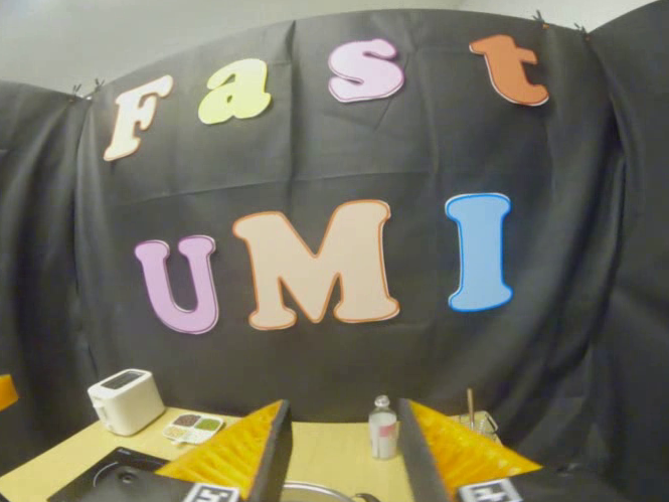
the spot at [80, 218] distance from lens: 84.1cm
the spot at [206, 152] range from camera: 76.3cm
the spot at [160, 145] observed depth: 77.9cm
